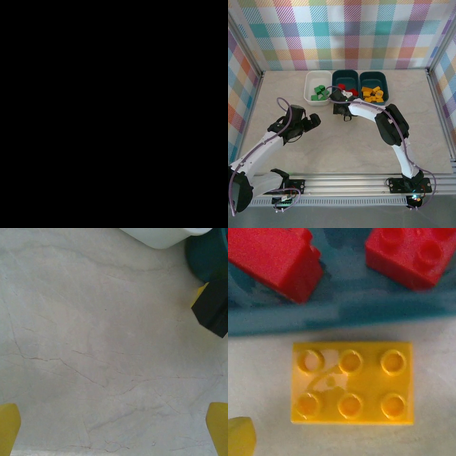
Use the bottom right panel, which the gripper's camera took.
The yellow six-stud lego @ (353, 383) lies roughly 2 centimeters from the fingertips.
